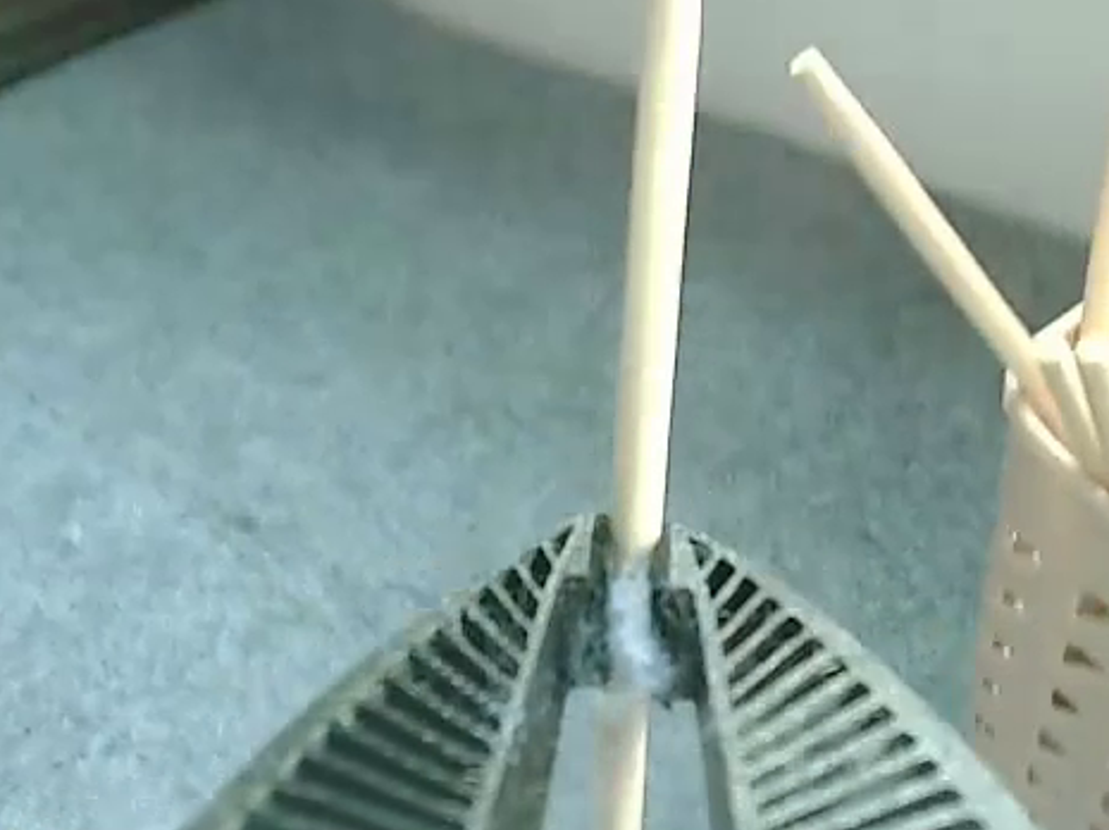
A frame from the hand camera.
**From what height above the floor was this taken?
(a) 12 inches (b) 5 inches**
a

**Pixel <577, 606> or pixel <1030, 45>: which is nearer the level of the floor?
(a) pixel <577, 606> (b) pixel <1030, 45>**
b

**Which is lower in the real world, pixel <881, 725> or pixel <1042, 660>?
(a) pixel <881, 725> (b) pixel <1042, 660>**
b

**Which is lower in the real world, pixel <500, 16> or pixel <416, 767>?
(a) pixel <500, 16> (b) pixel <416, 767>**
a

